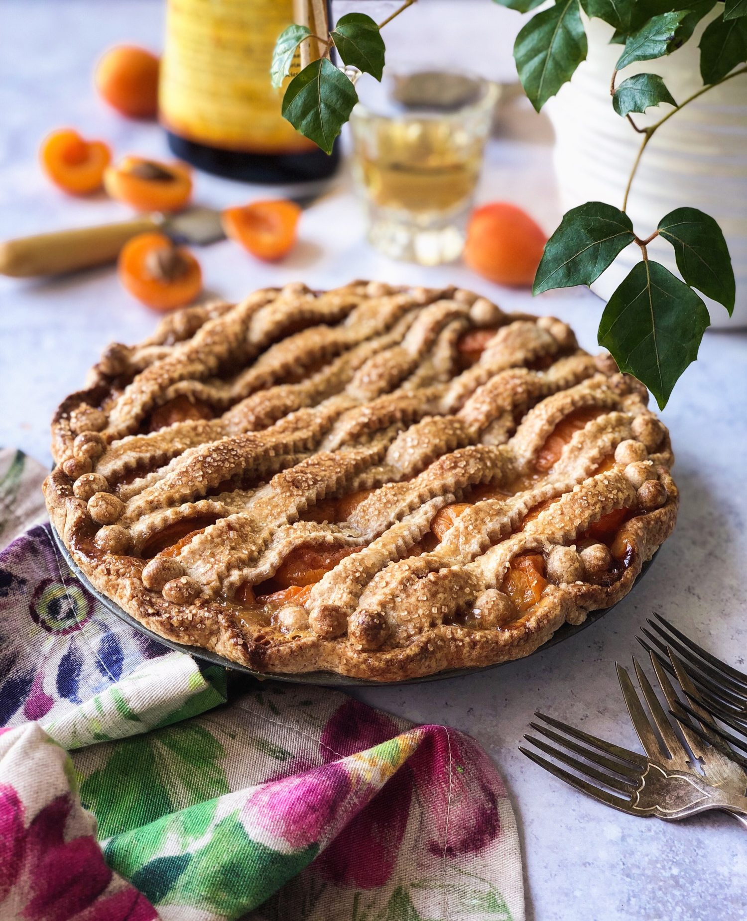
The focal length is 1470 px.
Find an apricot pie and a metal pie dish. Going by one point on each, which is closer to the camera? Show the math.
Apricot pie: at (359, 480), depth ~ 55.8 cm
Metal pie dish: at (323, 677), depth ~ 50.2 cm
Compare the depths: 50.2 < 55.8
Closer to the camera: metal pie dish
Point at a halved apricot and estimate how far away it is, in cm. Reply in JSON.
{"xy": [149, 184], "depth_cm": 77.9}
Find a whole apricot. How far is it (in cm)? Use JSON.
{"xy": [504, 244], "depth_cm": 72.9}
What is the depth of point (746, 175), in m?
0.629
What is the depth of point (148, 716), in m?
0.511
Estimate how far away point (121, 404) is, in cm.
58.4
